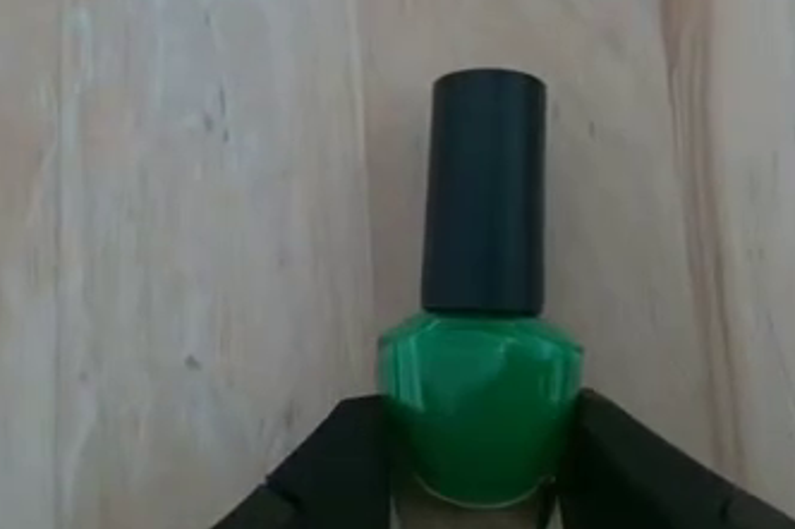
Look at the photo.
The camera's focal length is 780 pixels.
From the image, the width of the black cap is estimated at 14 mm.
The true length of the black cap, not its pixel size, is 29 mm.
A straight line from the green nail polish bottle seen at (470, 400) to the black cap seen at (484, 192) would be 23 mm long.
